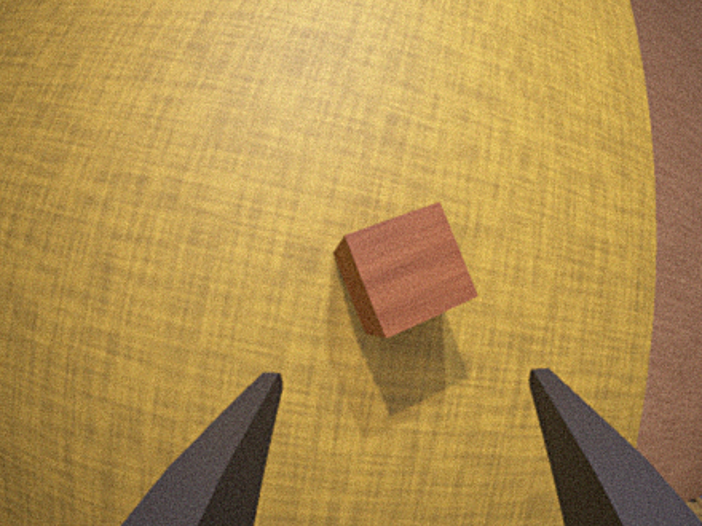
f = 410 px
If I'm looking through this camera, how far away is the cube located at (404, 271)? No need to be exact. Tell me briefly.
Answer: The range from the camera to the cube located at (404, 271) is 17 cm.
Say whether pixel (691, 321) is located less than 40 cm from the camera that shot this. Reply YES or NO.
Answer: NO
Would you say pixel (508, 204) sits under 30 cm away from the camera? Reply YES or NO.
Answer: YES
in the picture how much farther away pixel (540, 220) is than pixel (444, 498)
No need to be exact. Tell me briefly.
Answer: Compared with pixel (444, 498), pixel (540, 220) is farther from the lens by 3 cm.
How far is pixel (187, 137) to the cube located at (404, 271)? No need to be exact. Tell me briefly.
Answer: The direct distance between pixel (187, 137) and the cube located at (404, 271) works out to 14 cm.
